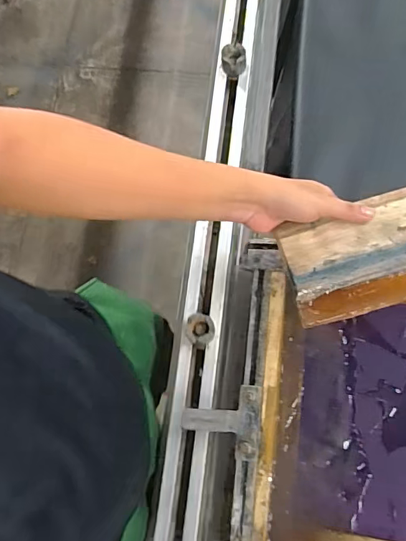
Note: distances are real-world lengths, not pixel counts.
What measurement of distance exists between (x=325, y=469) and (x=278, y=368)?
0.125 m

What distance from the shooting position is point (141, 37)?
5.796 feet

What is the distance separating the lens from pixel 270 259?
1.868ft

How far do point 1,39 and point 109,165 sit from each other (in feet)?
5.893

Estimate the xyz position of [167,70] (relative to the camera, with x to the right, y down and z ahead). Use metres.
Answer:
(-0.121, -0.714, 1.706)

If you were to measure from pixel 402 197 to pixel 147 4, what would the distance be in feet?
5.195

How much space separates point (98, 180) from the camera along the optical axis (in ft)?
1.420

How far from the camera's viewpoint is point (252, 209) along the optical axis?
0.477m

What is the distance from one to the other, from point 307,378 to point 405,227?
0.206 m

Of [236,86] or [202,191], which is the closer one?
[202,191]

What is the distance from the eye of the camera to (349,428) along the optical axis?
510mm

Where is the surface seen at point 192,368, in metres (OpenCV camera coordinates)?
(-0.012, 0.128, 0.586)

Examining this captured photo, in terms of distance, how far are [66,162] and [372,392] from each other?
405 millimetres

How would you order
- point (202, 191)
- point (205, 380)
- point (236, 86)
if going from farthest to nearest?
point (236, 86)
point (205, 380)
point (202, 191)

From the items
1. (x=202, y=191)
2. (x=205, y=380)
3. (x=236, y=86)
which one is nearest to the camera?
(x=202, y=191)

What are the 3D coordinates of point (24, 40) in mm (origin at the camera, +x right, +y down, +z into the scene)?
(-687, -889, 1894)

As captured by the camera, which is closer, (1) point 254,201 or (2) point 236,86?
(1) point 254,201

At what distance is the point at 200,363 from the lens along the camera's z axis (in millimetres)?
586

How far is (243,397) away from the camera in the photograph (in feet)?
1.739

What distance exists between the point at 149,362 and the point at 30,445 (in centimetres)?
35.2

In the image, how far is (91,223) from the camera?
1497 mm

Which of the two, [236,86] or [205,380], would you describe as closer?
[205,380]

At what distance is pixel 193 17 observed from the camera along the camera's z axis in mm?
1688
